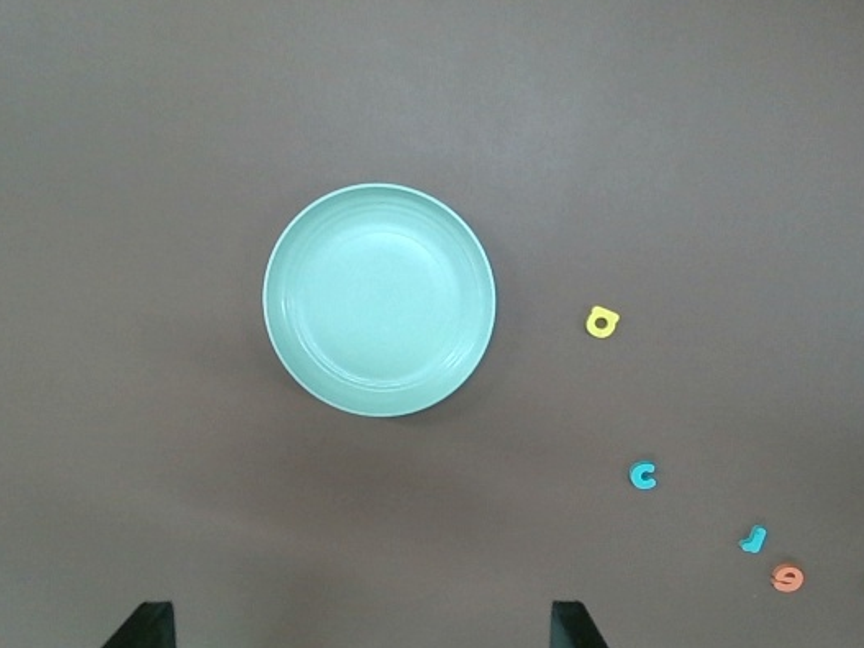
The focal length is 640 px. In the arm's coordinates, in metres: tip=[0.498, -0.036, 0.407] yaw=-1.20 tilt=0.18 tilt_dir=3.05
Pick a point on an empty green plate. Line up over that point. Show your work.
Empty green plate: pixel (379, 299)
Where the gripper would land: (430, 330)
Gap right in the image ≈ -0.044 m
Gap up in the image ≈ 0.029 m
Image right, in the arm's axes = (cos(yaw), sin(yaw)) = (cos(-1.20), sin(-1.20)) = (0.362, -0.932)
Image up, in the arm's axes = (-sin(yaw), cos(yaw)) = (0.932, 0.362)
Move = gap right · image right + gap up · image up = -0.044 · (0.362, -0.932) + 0.029 · (0.932, 0.362) = (0.011, 0.052) m
Target = tip + move = (0.498, -0.036) + (0.011, 0.052) = (0.509, 0.016) m
Length of the move = √(0.011² + 0.052²) = 0.053 m
Lined up before moving (within 0.02 m)? 0.053 ≥ 0.02, so no
